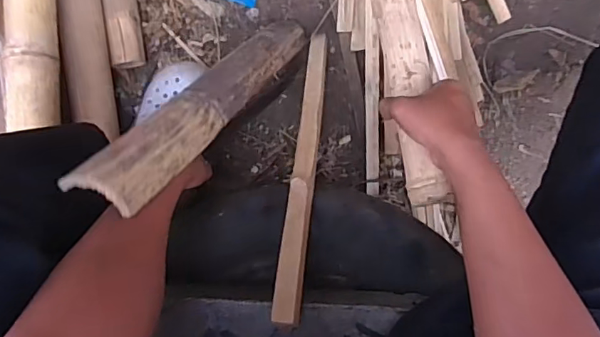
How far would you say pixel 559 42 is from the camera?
0.822m

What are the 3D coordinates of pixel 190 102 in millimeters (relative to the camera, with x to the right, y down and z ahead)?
(-117, -70, 560)

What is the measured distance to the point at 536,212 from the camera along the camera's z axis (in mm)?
594

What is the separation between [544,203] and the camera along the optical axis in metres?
0.586

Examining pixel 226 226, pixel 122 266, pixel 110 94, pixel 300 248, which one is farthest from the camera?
pixel 110 94

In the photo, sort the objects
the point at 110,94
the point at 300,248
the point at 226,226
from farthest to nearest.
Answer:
1. the point at 110,94
2. the point at 226,226
3. the point at 300,248

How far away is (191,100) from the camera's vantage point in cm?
56.3

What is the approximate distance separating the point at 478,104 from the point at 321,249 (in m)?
0.375

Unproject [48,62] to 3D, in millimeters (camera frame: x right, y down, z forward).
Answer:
(-325, -137, 678)

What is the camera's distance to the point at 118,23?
797mm

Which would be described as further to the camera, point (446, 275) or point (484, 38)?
point (484, 38)

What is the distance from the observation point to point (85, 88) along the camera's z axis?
0.763m

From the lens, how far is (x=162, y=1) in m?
0.847

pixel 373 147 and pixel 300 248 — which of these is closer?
pixel 300 248

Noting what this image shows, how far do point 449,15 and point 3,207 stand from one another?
26.02 inches

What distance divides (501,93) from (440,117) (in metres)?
0.377

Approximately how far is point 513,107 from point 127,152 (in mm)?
621

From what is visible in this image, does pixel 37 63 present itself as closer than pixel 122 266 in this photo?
No

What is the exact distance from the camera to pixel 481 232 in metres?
0.455

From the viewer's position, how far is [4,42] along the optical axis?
0.662 m

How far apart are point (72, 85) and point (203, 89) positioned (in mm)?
287

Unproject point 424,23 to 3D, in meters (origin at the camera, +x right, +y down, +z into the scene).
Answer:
(0.183, -0.212, 0.768)

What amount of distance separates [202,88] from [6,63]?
0.885 feet
